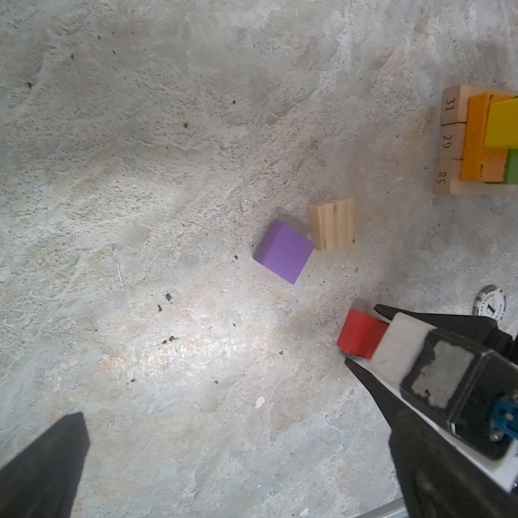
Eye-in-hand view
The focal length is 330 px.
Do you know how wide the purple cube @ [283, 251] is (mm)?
Maybe 33 millimeters.
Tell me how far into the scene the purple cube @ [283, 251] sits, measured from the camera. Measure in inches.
8.5 inches from the camera.
